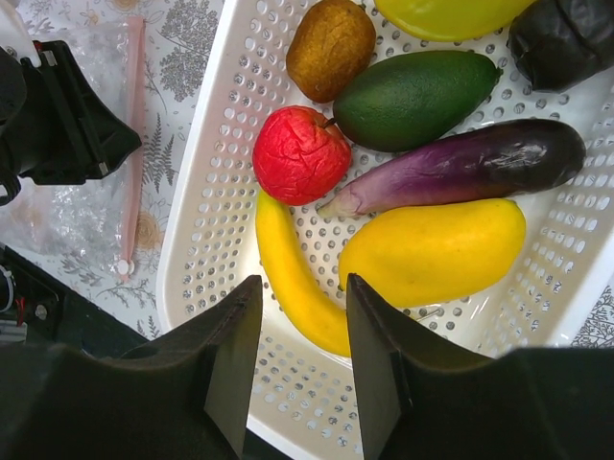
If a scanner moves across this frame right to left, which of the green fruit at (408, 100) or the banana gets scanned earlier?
the green fruit
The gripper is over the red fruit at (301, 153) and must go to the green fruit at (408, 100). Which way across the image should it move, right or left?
right
